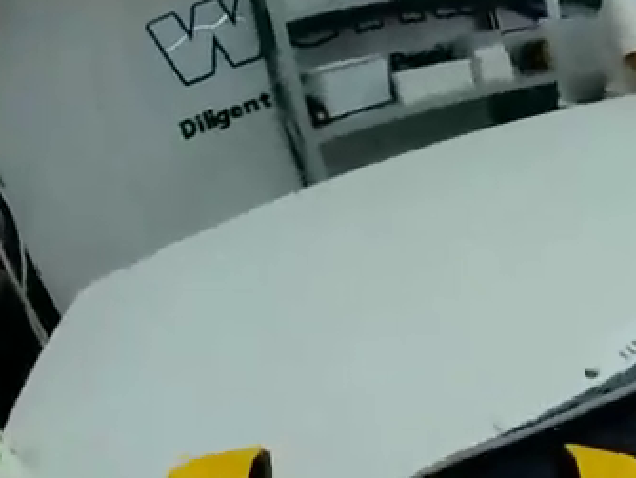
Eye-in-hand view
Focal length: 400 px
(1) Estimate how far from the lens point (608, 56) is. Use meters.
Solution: 1.01 m from the camera.
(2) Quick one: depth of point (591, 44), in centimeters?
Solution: Somewhere near 115 cm.
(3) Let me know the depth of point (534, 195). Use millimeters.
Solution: Approximately 387 mm.
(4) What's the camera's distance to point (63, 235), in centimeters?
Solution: Point (63, 235) sits about 204 cm away.
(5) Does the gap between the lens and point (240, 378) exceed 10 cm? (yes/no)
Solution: Yes
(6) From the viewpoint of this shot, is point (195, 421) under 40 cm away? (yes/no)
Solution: Yes
